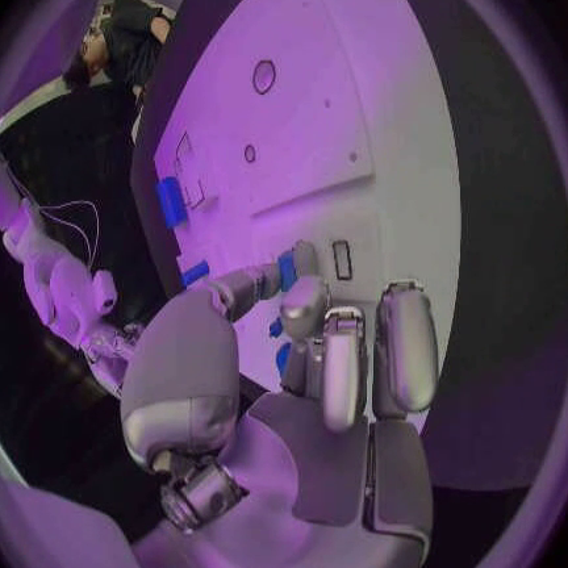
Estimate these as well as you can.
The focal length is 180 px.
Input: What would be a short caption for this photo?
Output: Robot hand over a white work surface
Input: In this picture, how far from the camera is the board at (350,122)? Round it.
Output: Looks like 9 centimeters.
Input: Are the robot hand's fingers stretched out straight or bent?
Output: The fingers are bent.
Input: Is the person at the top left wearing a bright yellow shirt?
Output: No, the person's shirt is dark.
